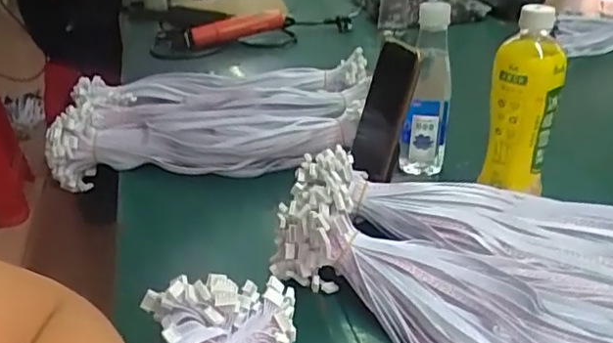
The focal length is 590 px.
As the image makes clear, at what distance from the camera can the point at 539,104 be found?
0.542 meters

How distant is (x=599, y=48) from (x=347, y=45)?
1.963 ft

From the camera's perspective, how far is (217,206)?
0.661m

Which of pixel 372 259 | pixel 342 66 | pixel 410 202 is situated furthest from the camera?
pixel 342 66

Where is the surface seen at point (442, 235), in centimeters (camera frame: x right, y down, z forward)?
(12.0, 5.6, 52.5)

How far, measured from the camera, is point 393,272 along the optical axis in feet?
1.561

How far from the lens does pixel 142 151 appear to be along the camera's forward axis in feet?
2.363

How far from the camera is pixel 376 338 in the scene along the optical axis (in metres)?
0.457

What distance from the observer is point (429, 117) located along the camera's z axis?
65.3cm

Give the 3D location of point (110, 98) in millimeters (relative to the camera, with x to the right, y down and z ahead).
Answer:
(-273, -102, 821)

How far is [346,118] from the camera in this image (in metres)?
0.735

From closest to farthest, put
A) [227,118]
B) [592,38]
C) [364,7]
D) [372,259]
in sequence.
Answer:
[372,259] < [227,118] < [592,38] < [364,7]

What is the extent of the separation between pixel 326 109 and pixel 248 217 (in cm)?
20.1

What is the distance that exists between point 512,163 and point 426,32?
0.173m

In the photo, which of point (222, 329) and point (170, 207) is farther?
point (170, 207)

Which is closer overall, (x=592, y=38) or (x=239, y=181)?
(x=239, y=181)

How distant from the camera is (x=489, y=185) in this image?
1.947 feet

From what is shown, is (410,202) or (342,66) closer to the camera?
(410,202)

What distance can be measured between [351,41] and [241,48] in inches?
16.47

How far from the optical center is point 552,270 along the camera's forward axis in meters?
0.482

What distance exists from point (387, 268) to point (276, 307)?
0.110m

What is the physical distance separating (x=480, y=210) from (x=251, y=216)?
9.34 inches

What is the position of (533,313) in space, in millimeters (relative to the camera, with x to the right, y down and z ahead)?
(164, 103, 430)
